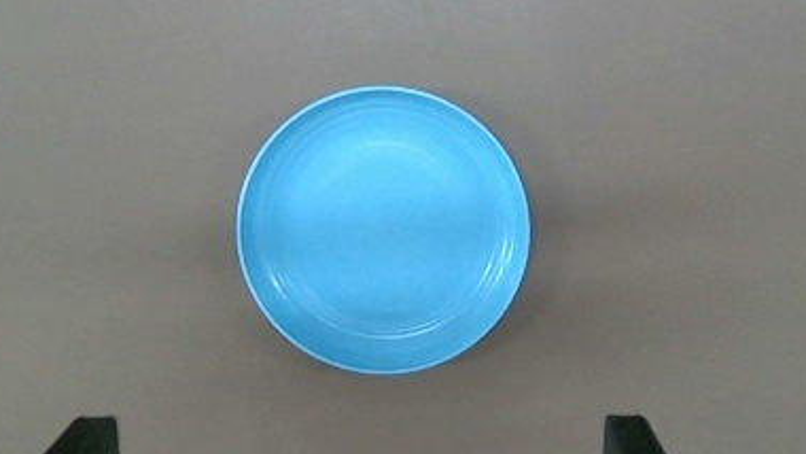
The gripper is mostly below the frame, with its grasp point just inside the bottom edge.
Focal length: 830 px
Query: Estimate the distance from the fingertips to the blue plate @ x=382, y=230. In centimetres, please. Format: JSON
Result: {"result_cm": 40.8}
